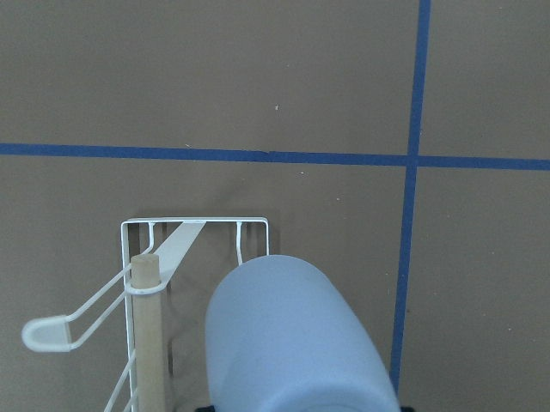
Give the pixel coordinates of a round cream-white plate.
This photo doesn't show any round cream-white plate.
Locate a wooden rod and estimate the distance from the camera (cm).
(148, 335), 20 cm
